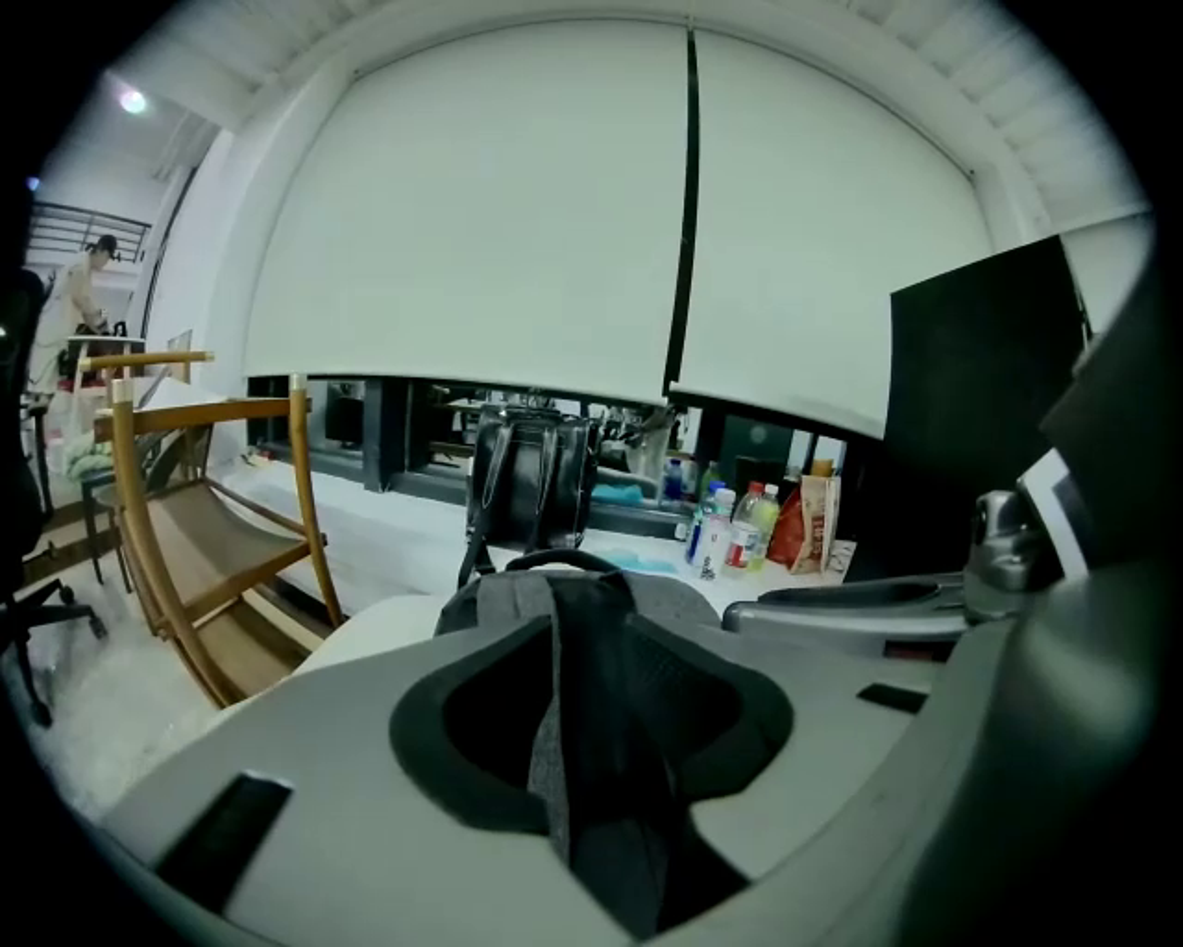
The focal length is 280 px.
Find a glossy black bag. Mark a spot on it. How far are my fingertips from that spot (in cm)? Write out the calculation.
Where the fingertips would meet: at (612, 602), depth ≈ 11.0 cm
Glossy black bag: at (531, 478), depth ≈ 55.4 cm
Ahead = object depth − fingertip depth = 55.4 − 11.0 = 44.4 cm
Right of the fingertips ≈ -13.3 cm
Down from the fingertips ≈ -4.5 cm
Distance = √(ahead² + right² + down²) = √(44.4² + (-13.3)² + (-4.5)²) = 46.6 cm
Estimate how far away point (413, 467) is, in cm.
86.5
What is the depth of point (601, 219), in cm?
52.2
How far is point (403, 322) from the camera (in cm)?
59.1
